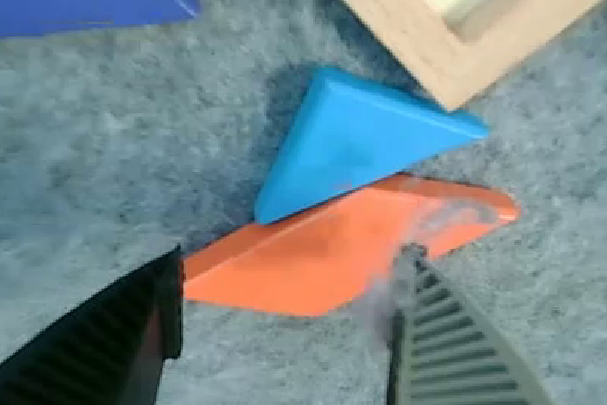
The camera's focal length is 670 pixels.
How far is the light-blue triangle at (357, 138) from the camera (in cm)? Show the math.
True span: about 2.5 cm
Edge pixels: (329, 68), (374, 181)
Span in pixels = sqrt((374 - 329)^2 + (181 - 68)^2) = 122 px
Distance from the camera = focal length * true span / span in pixels = 670 * 2.5 / 122 = 13.7 cm
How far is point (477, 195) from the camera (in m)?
0.141
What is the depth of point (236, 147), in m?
0.138
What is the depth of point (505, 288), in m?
0.162
